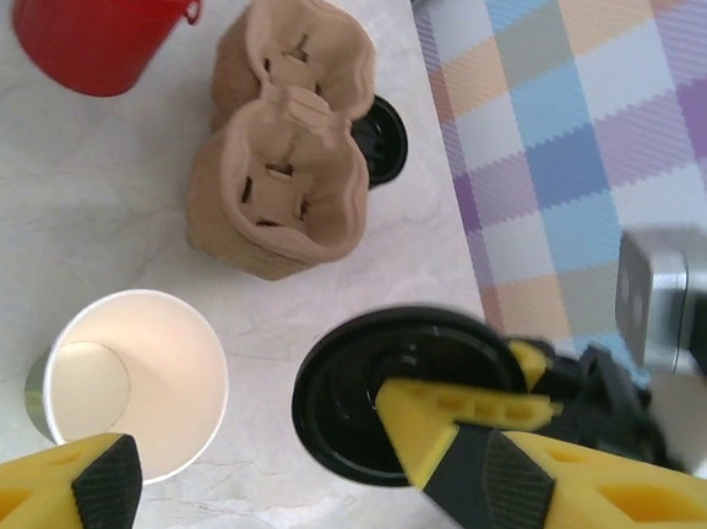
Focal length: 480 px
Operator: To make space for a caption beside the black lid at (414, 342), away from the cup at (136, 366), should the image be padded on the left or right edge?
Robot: right
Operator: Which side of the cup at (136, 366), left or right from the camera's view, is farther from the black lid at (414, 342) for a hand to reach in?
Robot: left
